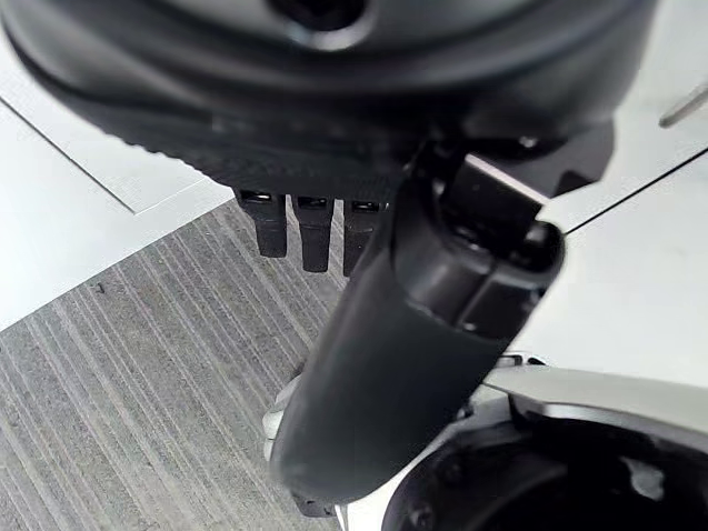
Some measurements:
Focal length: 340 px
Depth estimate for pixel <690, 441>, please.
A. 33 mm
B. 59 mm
B. 59 mm
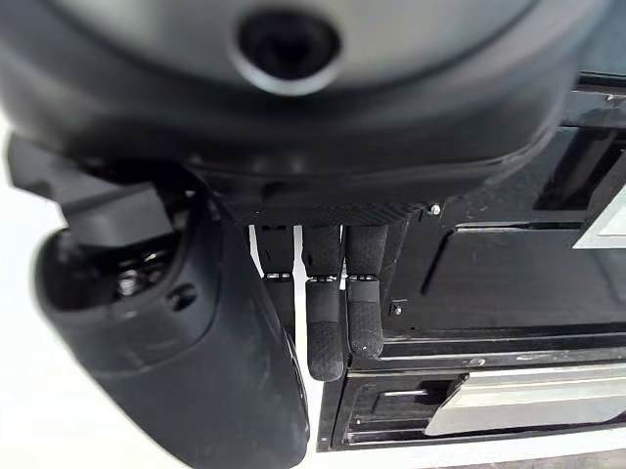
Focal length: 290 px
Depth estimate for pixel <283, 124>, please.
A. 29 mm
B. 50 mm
B. 50 mm
